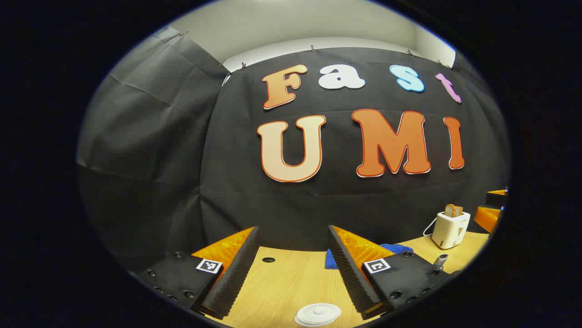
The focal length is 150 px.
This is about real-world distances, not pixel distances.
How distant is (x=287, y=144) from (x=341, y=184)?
0.307m

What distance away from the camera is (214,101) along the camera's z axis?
78.7 cm

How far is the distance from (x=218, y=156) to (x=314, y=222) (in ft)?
1.949

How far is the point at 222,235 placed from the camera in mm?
647

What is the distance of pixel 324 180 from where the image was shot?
1.951ft

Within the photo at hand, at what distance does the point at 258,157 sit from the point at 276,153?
0.090m

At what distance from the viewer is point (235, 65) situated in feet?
2.931

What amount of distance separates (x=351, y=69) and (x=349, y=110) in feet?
1.062

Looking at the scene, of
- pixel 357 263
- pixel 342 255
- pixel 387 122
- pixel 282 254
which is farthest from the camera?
pixel 282 254

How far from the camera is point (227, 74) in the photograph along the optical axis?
2.899ft

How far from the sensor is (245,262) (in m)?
0.090

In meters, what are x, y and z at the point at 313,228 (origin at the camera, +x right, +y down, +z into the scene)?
(0.085, 0.311, 0.608)

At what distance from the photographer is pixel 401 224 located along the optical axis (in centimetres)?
47.9

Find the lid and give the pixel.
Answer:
(318, 314)

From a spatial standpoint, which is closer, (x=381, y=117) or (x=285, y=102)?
(x=381, y=117)

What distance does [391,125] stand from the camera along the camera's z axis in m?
0.497

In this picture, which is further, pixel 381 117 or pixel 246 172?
pixel 246 172

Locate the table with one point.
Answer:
(291, 283)

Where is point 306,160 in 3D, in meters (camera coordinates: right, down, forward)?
(0.051, -0.035, 0.621)

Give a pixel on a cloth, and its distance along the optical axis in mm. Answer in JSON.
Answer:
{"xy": [396, 248], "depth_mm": 406}
